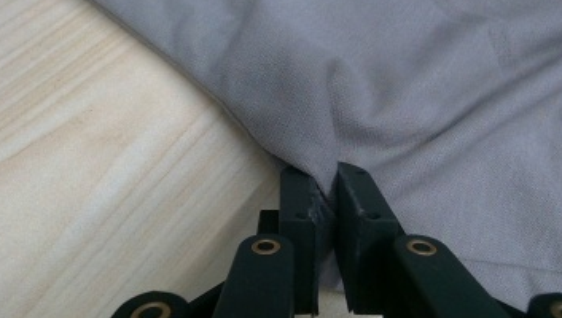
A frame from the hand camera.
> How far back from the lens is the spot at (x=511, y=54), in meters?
About 0.14 meters
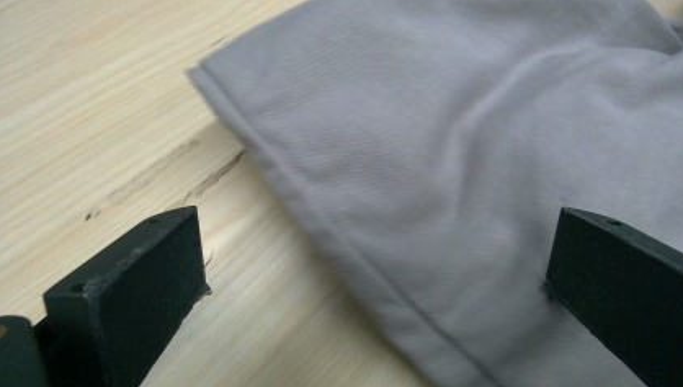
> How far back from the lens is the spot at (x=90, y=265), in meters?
About 0.06 meters
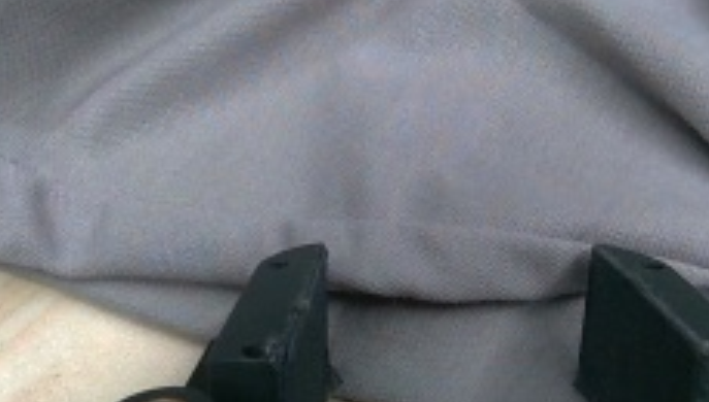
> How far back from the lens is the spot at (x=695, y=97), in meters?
About 0.13 meters
